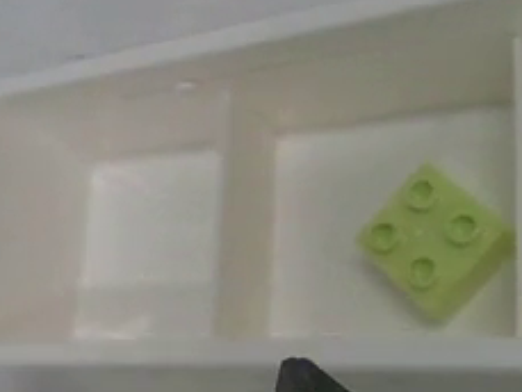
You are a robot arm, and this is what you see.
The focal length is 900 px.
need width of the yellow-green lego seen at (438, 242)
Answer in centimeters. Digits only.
3.6

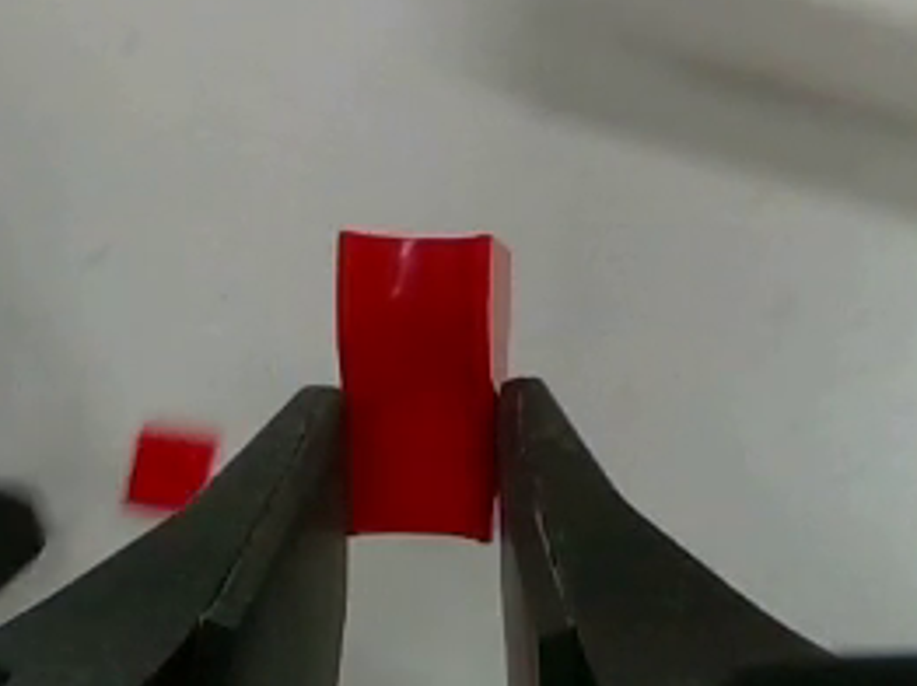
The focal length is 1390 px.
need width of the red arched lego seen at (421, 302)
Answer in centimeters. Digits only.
1.6

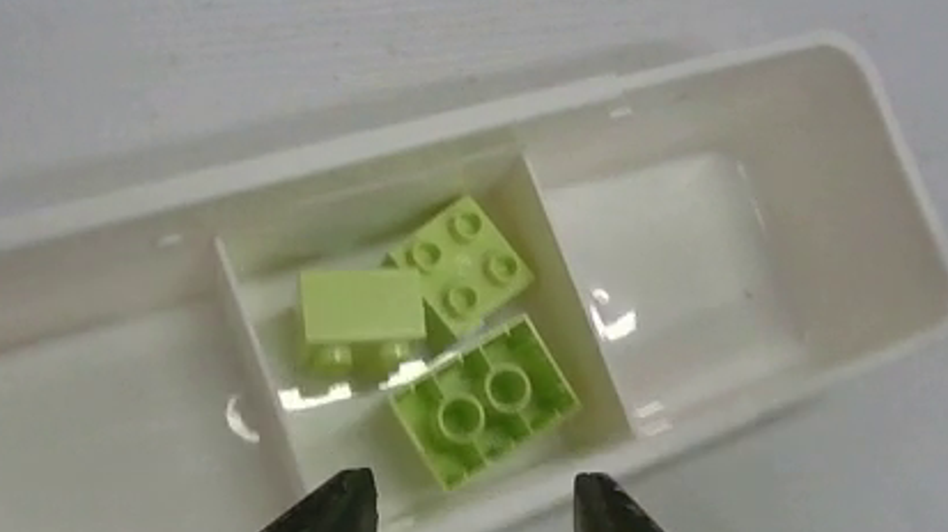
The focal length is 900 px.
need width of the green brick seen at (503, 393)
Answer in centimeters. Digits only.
3.0

